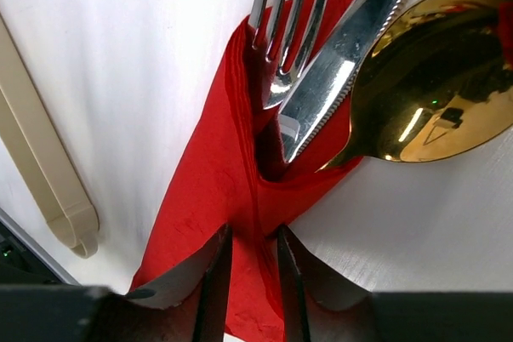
direction to move the metal fork at pixel (279, 78) to reach the spoon at pixel (438, 90), left or right: right
the spoon at pixel (438, 90) is the destination; in depth from the camera, the red napkin at pixel (217, 188) goes closer
from the camera's view, the spoon at pixel (438, 90) is, relative to the red napkin at pixel (217, 188), on the right.
In image terms, the vertical direction the metal fork at pixel (279, 78) must move to reach the red napkin at pixel (217, 188) is down.
